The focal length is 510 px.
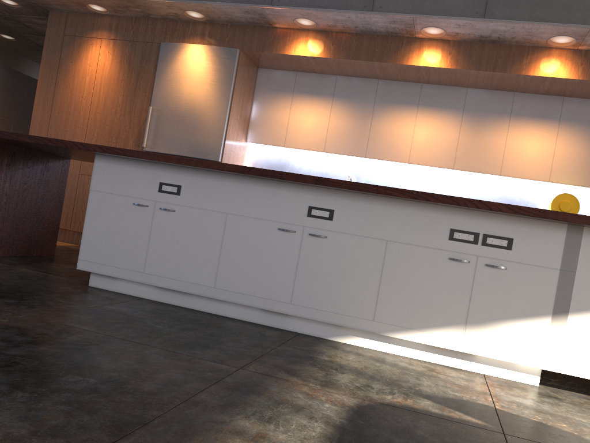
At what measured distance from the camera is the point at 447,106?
5.55 meters

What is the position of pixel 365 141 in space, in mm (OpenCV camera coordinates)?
(550, -1026, 5754)

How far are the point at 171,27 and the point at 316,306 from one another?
4176mm

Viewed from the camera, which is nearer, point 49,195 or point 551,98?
point 49,195

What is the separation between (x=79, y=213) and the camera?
5.97 metres

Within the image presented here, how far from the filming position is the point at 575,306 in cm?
276

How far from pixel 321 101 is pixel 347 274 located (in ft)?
11.0

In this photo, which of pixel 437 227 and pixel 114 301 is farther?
pixel 114 301

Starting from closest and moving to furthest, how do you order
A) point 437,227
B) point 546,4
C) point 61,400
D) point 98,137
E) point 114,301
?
point 61,400, point 437,227, point 114,301, point 546,4, point 98,137

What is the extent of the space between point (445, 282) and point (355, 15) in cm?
305

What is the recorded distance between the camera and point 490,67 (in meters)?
4.94

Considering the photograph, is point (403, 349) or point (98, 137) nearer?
point (403, 349)

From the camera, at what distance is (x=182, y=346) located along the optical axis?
2407mm

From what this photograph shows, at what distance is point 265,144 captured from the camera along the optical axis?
19.8 feet

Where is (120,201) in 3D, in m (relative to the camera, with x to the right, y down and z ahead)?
(-1.33, -0.21, 3.44)

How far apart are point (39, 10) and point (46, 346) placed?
5686 mm

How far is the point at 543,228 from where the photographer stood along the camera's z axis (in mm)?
2808

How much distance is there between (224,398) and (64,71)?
5.63 metres

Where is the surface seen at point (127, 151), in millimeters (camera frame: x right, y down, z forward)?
(-1231, -523, 3310)

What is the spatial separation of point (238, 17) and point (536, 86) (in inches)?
124

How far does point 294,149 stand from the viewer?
235 inches

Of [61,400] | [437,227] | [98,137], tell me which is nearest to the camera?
[61,400]

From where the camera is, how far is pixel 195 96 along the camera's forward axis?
5.60m
